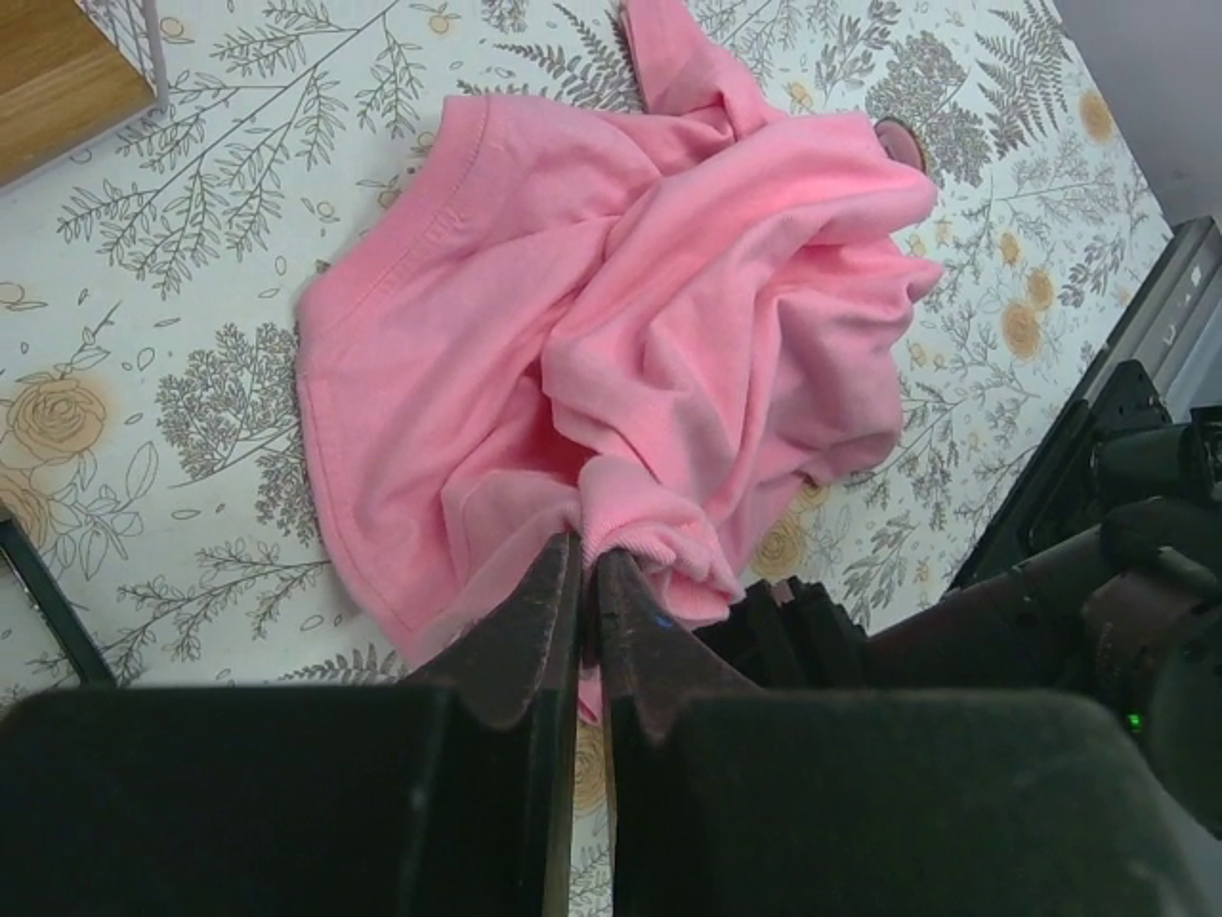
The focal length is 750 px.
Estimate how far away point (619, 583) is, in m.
0.114
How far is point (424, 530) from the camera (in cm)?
29.3
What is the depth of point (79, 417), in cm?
25.2
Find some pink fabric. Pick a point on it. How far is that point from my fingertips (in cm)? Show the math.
Where the fingertips would meet: at (589, 556), depth ≈ 14.9 cm
Pink fabric: at (613, 325), depth ≈ 29.4 cm
Forward = object depth - fingertip depth = 29.4 - 14.9 = 14.5 cm
Right of the fingertips ≈ 0.8 cm
Down from the fingertips ≈ -7.3 cm
Straight-line distance = √(forward² + right² + down²) = √(14.5² + 0.8² + (-7.3)²) = 16.3 cm
